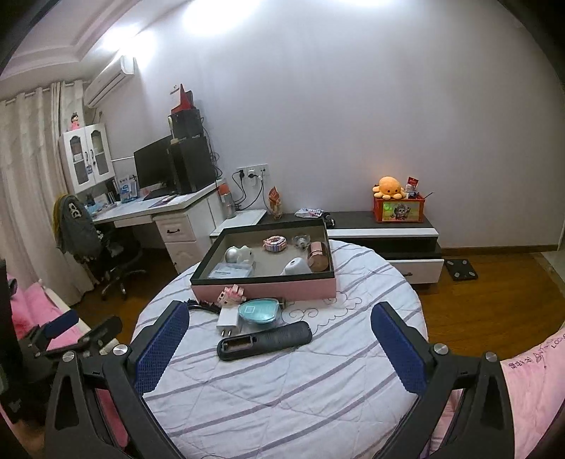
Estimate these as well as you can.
I'm trying to tell which is farther from the camera, point <195, 260> or the teal oval case located at <260, 311>.
A. point <195, 260>
B. the teal oval case located at <260, 311>
A.
How far is the tray located at <275, 288> from me, looking through this camera?
A. 1.3ft
B. 2.0ft
C. 0.8ft
D. 3.1ft
A.
How far into the scene is point <256, 157>, counting from the camera?
A. 2.4ft
B. 4.9ft
C. 10.1ft
D. 20.5ft
B.
What's the camera depth reading for point <134, 82>?
A. 2.6ft
B. 1.6ft
C. 1.0ft
D. 4.4ft
D.
Not the pixel distance, the real one: how far is the tray located at <275, 288> from the teal oval case located at <260, 311>, in feet?
0.2ft.
When you look at this picture and think about how far things are from the camera, which would you say is nearer, point <323, 329> or point <314, 102>?
A. point <314, 102>
B. point <323, 329>
B.
Determine the distance from point <134, 82> to point <160, 254>.
A. 8.9ft
B. 4.5ft
C. 12.6ft
D. 6.3ft
D.
